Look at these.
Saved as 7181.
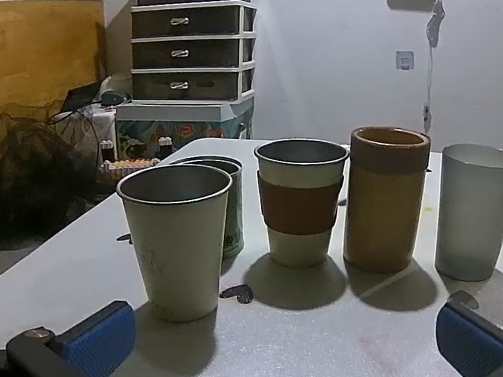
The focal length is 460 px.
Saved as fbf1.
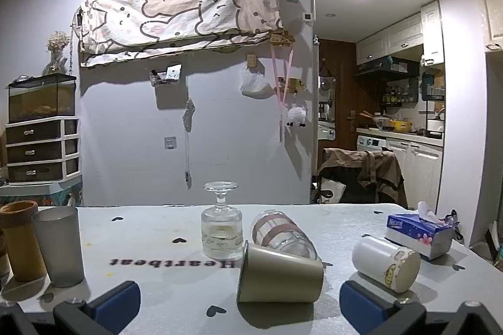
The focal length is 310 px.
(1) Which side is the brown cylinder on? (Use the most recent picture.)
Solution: left
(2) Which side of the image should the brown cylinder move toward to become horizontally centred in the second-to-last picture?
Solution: left
